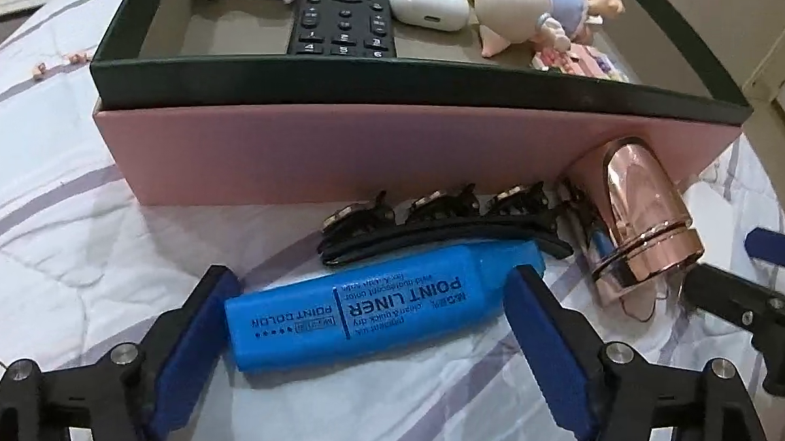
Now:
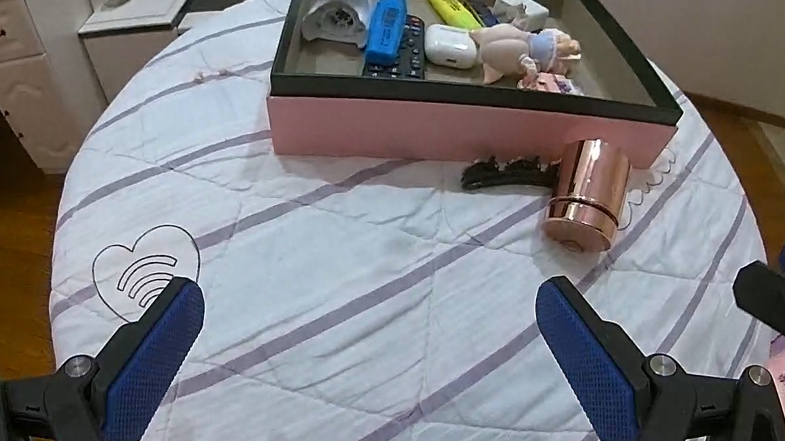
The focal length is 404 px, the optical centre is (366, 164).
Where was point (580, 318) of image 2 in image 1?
on the gripper
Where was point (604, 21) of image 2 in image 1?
out of view
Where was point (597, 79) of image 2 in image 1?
[621, 58]
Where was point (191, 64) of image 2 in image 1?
[38, 51]
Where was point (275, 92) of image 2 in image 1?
[106, 102]
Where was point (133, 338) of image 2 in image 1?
on the gripper
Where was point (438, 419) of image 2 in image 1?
out of view
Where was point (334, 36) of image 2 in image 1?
out of view
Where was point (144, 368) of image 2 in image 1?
on the gripper
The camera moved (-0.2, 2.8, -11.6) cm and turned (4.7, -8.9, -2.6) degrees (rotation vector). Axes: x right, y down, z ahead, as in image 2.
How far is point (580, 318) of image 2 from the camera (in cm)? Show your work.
Match in image 1: it moves with the camera, so can't triangulate
Estimated depth ~ 8.2 cm
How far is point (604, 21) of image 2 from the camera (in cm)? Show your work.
Match in image 1: out of view, so can't triangulate
Estimated depth ~ 31.2 cm
